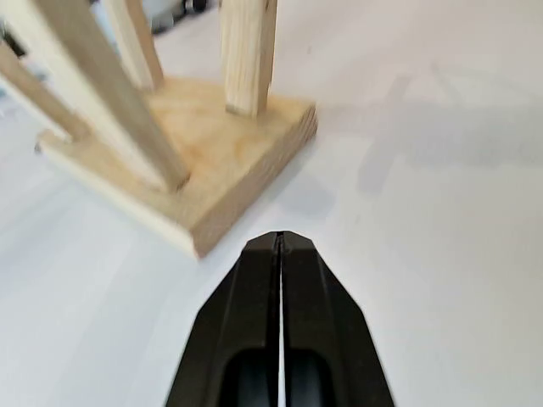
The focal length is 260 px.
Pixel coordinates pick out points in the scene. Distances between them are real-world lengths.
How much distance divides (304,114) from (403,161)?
0.079 meters

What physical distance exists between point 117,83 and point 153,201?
0.068m

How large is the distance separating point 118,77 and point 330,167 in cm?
13.4

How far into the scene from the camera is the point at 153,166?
0.149 metres

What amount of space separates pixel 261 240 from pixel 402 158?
141mm

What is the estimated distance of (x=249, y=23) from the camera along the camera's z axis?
156 millimetres

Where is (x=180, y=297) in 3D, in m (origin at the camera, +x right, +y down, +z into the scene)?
(-0.054, 0.042, 0.143)

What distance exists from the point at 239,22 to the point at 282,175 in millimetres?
98

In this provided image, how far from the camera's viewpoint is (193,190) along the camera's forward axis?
0.162m

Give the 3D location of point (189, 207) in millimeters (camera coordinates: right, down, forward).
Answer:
(-53, -9, 154)

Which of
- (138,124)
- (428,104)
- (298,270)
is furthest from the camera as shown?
(428,104)

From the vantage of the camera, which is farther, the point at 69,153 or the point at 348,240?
the point at 69,153

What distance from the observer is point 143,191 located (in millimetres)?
170

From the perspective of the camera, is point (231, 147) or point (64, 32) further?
point (231, 147)

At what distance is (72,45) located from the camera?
0.322ft

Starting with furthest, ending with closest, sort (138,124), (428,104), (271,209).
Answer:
(428,104)
(271,209)
(138,124)

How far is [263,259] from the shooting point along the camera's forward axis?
0.245 ft

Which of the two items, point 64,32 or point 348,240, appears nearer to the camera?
point 64,32

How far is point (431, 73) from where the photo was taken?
0.767ft

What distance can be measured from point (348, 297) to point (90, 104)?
0.139m

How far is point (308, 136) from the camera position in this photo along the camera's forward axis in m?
0.208

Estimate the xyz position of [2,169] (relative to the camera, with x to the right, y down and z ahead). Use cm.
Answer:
(-30.6, -5.9, 28.2)

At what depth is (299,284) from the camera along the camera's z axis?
0.067m
